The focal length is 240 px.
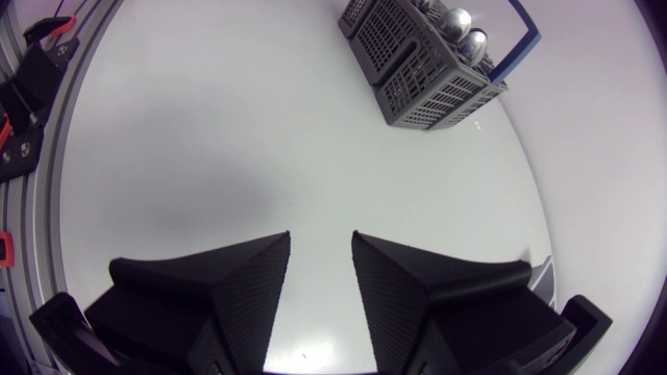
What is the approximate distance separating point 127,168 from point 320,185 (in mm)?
172

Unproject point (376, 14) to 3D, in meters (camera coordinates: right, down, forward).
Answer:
(0.066, -0.203, 0.243)

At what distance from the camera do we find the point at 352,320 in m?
0.174

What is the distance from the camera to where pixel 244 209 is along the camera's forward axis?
6.94 inches

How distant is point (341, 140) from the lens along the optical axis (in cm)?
23.7

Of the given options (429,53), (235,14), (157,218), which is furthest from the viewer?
(235,14)

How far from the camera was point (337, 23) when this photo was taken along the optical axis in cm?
32.7

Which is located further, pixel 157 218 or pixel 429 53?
pixel 429 53

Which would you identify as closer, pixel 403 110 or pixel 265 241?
pixel 265 241

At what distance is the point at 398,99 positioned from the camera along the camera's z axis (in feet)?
0.806

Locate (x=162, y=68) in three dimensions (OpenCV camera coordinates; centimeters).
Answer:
(-17.1, -11.3, 18.8)

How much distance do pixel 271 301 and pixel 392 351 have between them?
0.169 ft

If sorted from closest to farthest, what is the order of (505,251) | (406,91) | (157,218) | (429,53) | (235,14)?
(157,218), (429,53), (406,91), (235,14), (505,251)

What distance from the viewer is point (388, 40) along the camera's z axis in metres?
0.237

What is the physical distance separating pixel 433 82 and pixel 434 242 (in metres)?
0.169

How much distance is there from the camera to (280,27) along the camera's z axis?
0.898 ft

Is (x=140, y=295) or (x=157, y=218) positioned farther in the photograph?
(x=157, y=218)

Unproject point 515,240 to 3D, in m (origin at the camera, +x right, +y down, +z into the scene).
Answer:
(0.351, 0.119, 0.318)

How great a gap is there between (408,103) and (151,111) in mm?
258

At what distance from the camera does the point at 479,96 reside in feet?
0.720

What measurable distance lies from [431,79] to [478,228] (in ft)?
0.716

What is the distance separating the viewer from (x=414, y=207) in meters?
0.242

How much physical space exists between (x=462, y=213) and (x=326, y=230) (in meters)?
0.197
